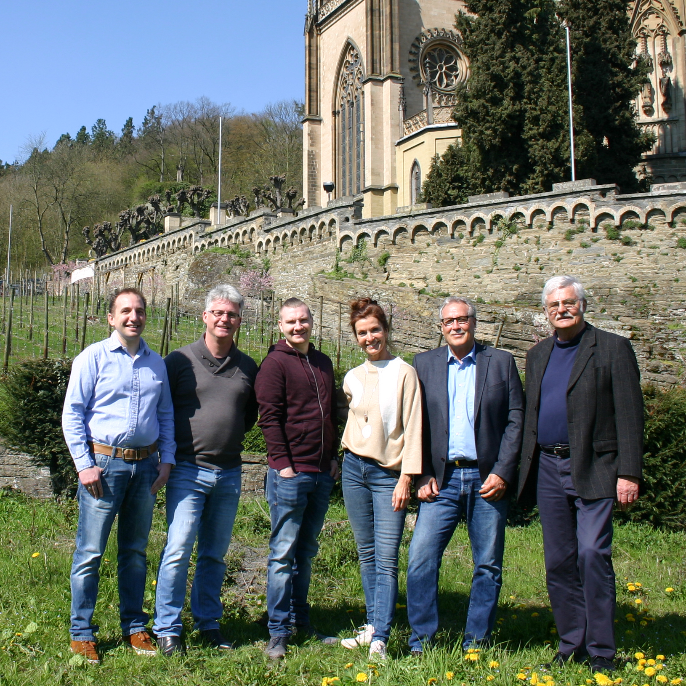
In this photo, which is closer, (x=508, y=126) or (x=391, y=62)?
(x=508, y=126)

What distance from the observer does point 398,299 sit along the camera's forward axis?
16234 millimetres

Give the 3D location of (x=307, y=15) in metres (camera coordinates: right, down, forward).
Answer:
(-1.70, -15.70, 32.75)

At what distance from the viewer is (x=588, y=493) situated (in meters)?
3.82

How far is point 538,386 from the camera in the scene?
4.17m

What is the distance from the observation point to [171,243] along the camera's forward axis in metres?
33.0

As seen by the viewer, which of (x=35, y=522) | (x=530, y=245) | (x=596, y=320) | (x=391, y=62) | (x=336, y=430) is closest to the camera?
(x=336, y=430)

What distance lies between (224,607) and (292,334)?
2.04 metres

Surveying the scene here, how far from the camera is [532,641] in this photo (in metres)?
4.32

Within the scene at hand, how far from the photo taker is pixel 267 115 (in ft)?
196

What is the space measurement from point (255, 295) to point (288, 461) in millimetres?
19965

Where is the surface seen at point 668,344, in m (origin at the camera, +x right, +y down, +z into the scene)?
(6.21, 0.02, 13.05)

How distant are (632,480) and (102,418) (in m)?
3.08

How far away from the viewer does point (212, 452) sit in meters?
4.24

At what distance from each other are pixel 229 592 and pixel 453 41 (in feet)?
92.8

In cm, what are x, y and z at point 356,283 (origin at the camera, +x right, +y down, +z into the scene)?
(36, -160, 1838)

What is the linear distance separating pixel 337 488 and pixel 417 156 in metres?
20.2

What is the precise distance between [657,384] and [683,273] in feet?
15.2

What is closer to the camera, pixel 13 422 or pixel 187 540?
pixel 187 540

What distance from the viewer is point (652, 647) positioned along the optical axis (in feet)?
13.4

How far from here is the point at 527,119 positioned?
19.6 meters

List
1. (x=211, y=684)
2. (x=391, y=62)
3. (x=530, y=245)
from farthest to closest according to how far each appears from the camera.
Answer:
1. (x=391, y=62)
2. (x=530, y=245)
3. (x=211, y=684)

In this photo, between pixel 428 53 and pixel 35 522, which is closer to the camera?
pixel 35 522
